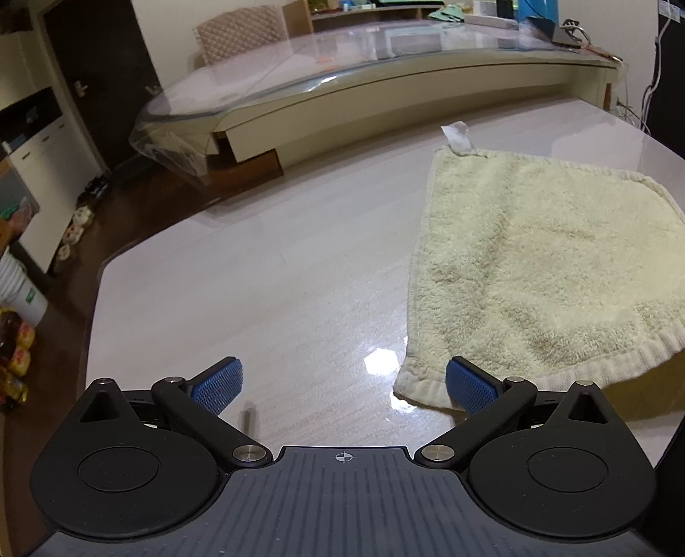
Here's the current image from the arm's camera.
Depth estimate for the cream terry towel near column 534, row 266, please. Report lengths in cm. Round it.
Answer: ~20 centimetres
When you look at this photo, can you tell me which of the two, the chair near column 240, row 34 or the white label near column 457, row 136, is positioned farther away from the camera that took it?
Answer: The chair
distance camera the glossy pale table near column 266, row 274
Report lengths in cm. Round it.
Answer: ~24 centimetres
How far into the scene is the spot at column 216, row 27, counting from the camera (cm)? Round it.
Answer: ~110 centimetres
